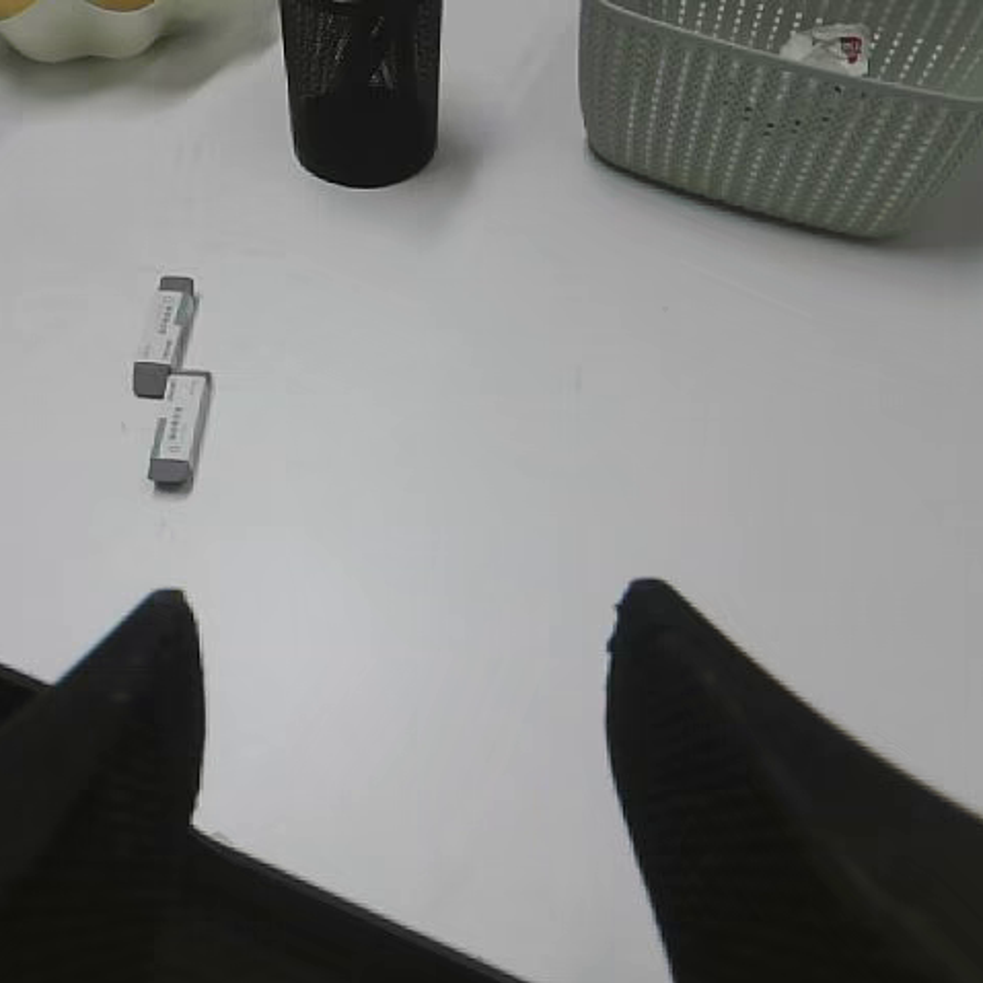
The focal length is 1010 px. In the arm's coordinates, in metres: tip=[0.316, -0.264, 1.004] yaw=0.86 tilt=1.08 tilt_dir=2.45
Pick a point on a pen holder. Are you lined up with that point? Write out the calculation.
Pen holder: at (360, 56)
Spot straight below the gripper: below the image
Gap right in the image ≈ -0.021 m
Gap up in the image ≈ 0.368 m
Image right, in the arm's axes = (cos(yaw), sin(yaw)) = (cos(0.86), sin(0.86)) = (0.652, 0.758)
Image up, in the arm's axes = (-sin(yaw), cos(yaw)) = (-0.758, 0.652)
Move = gap right × image right + gap up × image up = -0.021 × (0.652, 0.758) + 0.368 × (-0.758, 0.652) = (-0.293, 0.224) m
Goal = tip + move = (0.316, -0.264) + (-0.293, 0.224) = (0.023, -0.040) m
Distance to move = √((-0.293)² + 0.224²) = 0.369 m
Lined up (within 0.02 m)? 0.369 ≥ 0.02, so no
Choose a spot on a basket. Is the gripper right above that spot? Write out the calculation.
Basket: at (694, 103)
Spot straight below the gripper: below the image
Gap right in the image ≈ 0.130 m
Gap up in the image ≈ 0.352 m
Image right, in the arm's axes = (cos(yaw), sin(yaw)) = (cos(0.86), sin(0.86)) = (0.652, 0.758)
Image up, in the arm's axes = (-sin(yaw), cos(yaw)) = (-0.758, 0.652)
Move = gap right × image right + gap up × image up = 0.130 × (0.652, 0.758) + 0.352 × (-0.758, 0.652) = (-0.182, 0.328) m
Goal = tip + move = (0.316, -0.264) + (-0.182, 0.328) = (0.134, 0.064) m
Distance to move = √((-0.182)² + 0.328²) = 0.375 m
Lined up (within 0.02 m)? 0.375 ≥ 0.02, so no
